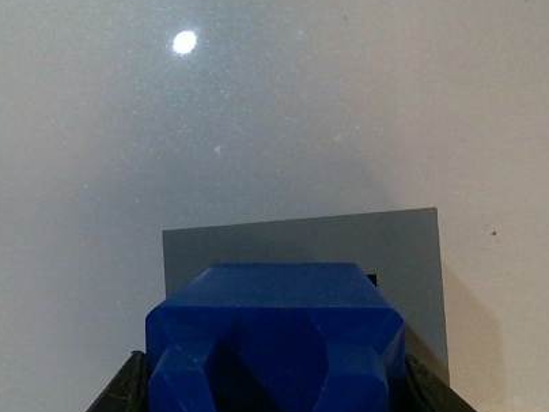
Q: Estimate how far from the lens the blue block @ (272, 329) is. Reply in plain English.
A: The distance from the camera to the blue block @ (272, 329) is 3.4 inches.
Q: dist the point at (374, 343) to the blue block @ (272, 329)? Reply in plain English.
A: Going straight from the point at (374, 343) to the blue block @ (272, 329) covers 0.6 inches.
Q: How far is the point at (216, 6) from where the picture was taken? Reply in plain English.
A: The point at (216, 6) is at a depth of 10.6 inches.
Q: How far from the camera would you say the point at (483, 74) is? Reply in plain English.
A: In this image, the depth of the point at (483, 74) is roughly 9.7 inches.
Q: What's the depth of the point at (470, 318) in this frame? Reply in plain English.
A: The point at (470, 318) has a depth from the camera of 9.2 inches.
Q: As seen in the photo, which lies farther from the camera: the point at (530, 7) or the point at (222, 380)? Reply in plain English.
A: Checking the point at (530, 7) against the point at (222, 380), the farther from the camera turns out to be the point at (530, 7).
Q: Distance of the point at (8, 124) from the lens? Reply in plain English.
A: The point at (8, 124) has a depth from the camera of 11.1 inches.
